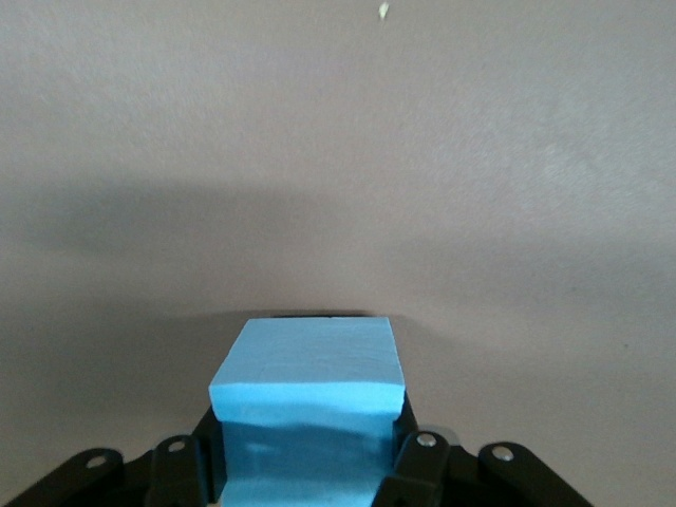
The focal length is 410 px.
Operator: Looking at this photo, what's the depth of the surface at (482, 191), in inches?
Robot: 7in.
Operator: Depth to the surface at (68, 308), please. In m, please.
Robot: 0.20m.
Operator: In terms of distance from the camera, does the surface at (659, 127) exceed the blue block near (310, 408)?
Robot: Yes.
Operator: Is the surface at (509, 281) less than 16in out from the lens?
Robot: Yes.
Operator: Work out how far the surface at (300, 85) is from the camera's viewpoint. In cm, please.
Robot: 18cm.
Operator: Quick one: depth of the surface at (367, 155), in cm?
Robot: 18cm.
